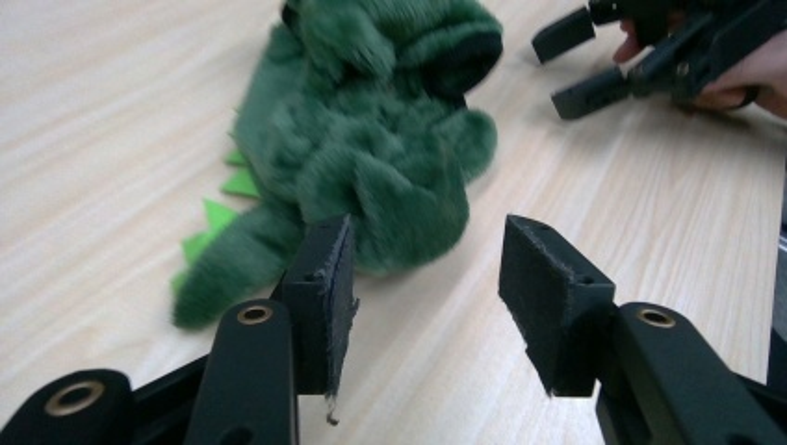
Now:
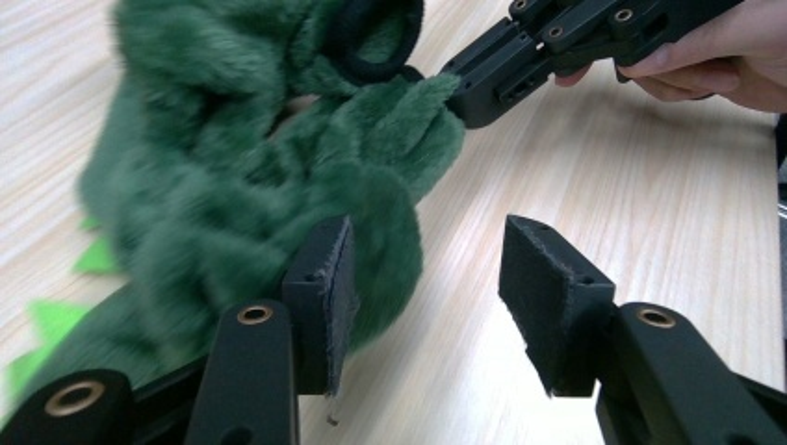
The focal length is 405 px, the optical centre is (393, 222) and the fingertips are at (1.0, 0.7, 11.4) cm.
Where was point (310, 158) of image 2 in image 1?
[398, 129]
